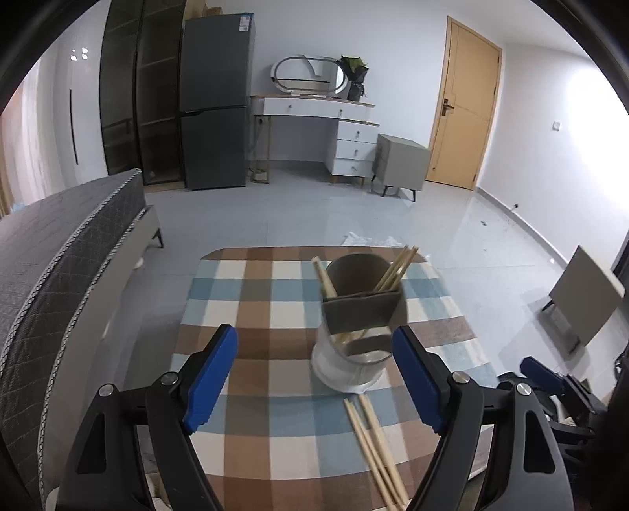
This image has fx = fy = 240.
Measured from the camera, the closer of the point at (x=439, y=108) and the point at (x=119, y=342) is the point at (x=119, y=342).
Between the point at (x=290, y=168) and the point at (x=267, y=196), the lens is nearest to the point at (x=267, y=196).
The vector from the point at (x=377, y=141) to the point at (x=267, y=196) has a length of 1.05 m.
The estimated depth of the point at (x=377, y=212) from the camera is 1.63 m.
The point at (x=377, y=141) sits 1.81 m from the camera.
The distance between the lens and the point at (x=175, y=196) is 1.59 m.
